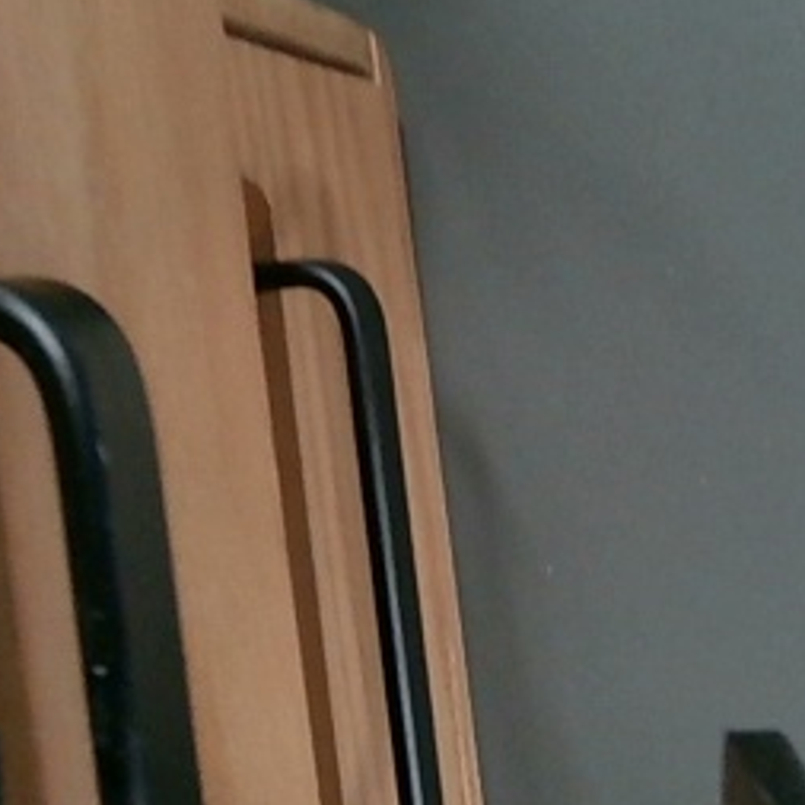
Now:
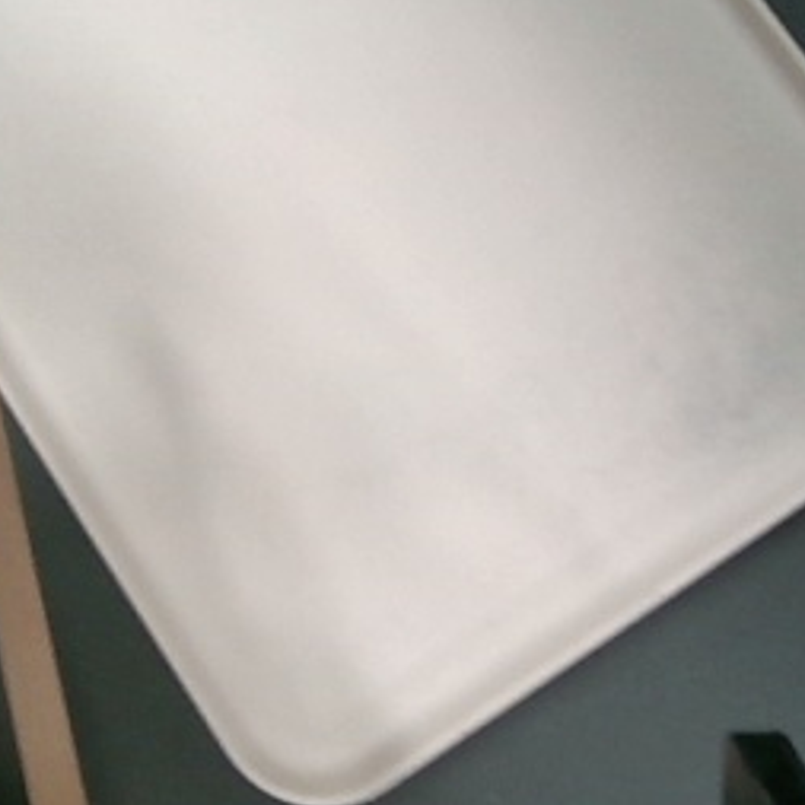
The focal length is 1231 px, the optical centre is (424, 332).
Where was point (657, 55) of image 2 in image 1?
out of view
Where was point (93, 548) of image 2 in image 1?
out of view
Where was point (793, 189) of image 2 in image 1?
out of view
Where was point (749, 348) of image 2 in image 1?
out of view
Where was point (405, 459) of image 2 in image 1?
out of view
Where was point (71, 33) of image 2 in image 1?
out of view
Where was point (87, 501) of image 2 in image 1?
out of view
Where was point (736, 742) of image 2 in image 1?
on the gripper
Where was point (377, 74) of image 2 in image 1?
out of view
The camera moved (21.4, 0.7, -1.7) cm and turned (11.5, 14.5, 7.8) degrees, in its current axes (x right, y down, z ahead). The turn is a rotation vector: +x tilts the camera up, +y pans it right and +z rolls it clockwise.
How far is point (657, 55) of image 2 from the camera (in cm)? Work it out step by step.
Match in image 1: out of view, so can't triangulate
Estimated depth ≈ 39.4 cm
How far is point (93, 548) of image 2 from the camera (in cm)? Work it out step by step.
Match in image 1: out of view, so can't triangulate
Estimated depth ≈ 40.1 cm
